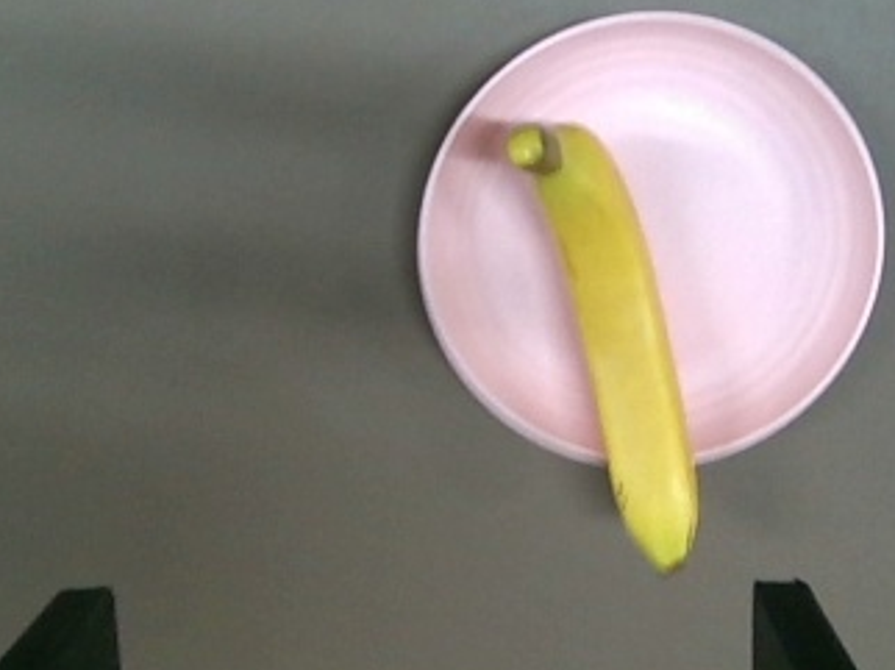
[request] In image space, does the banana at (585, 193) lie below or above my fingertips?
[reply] Above.
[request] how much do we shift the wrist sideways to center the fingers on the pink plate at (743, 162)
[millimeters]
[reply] Right: 116 millimeters.
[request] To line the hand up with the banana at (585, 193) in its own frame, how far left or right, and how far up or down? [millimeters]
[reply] Right: 44 millimeters / up: 35 millimeters.
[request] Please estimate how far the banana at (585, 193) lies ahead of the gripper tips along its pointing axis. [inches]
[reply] ~10.7 inches.
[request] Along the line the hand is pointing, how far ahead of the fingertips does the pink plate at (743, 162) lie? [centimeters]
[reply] ~30.6 centimeters.
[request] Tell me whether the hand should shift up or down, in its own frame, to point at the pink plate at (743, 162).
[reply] Up.
